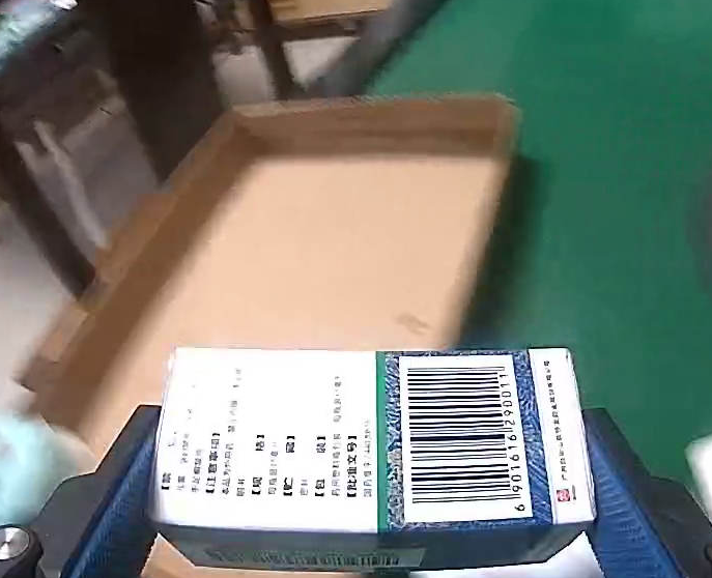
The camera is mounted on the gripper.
Please tell me the depth of the cardboard box seen at column 315, row 277 as seen from the camera. In inches, please. Roughly is fine. -> Roughly 14 inches
Depth of the tissue pack seen at column 4, row 479 from the viewer? In inches, please. Roughly is fine. -> Roughly 6 inches
Depth reading at the white medicine box seen at column 367, row 448? In inches, please. Roughly is fine. -> Roughly 4 inches
Using depth, how far is the spot at pixel column 490, row 219 from the spot at pixel column 615, row 400? In inches, please. Roughly is fine. -> Roughly 5 inches
Distance of the spot at pixel column 615, row 400 from the lens? In inches, please. Roughly is fine. -> Roughly 10 inches
Depth to the spot at pixel column 490, row 219, please. In inches, please. Roughly is fine. -> Roughly 13 inches
What is the Euclidean distance between the cardboard box seen at column 315, row 277 and the white medicine box seen at column 367, row 448? In inches, please. Roughly is fine. -> Roughly 10 inches
